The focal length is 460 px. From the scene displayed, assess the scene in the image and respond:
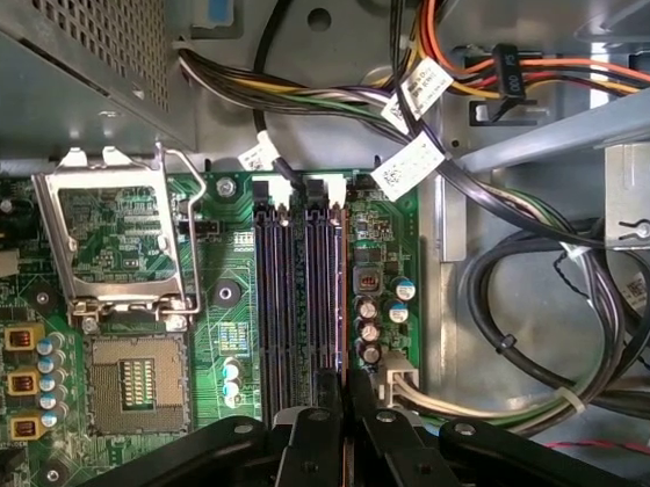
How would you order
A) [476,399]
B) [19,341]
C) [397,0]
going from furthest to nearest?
1. [476,399]
2. [19,341]
3. [397,0]

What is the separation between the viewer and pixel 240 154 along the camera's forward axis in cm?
19.3

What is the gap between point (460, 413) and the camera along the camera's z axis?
154mm

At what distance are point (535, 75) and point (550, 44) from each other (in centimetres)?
1.8

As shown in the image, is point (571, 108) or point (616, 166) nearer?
point (616, 166)

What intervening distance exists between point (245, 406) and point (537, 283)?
14.0 centimetres

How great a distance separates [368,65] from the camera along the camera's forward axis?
0.642 ft

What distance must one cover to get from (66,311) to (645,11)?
9.54 inches

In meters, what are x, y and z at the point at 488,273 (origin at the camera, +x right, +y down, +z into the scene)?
(0.072, 0.013, 0.205)

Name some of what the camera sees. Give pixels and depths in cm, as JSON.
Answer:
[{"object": "square socket", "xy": [138, 379], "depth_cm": 18.7}]

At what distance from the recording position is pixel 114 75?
4.14 inches

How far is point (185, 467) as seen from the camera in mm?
87

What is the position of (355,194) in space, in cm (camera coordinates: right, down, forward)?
(1.2, -2.0, 18.8)

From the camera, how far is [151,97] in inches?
5.22

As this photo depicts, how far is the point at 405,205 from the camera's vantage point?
0.191 m

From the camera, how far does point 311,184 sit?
6.76 inches

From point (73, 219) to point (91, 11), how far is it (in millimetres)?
108

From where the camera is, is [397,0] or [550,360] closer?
[397,0]
